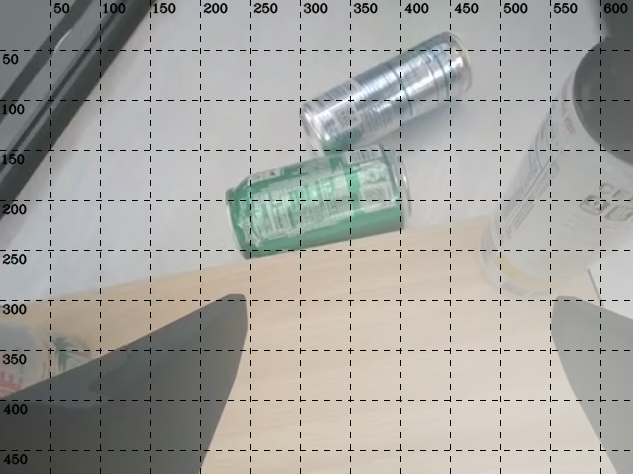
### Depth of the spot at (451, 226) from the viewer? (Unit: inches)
~11.0 inches

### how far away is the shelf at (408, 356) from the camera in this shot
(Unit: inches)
~10.1 inches

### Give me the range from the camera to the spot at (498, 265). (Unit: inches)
~9.2 inches

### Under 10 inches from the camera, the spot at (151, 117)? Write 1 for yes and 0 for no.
0

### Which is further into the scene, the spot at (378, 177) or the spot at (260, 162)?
the spot at (260, 162)

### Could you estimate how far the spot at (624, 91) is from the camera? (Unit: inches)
~4.4 inches

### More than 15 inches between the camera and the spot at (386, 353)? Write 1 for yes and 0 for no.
0

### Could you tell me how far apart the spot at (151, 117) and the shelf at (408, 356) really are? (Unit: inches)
~12.6 inches

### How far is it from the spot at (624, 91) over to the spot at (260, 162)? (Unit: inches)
~11.7 inches

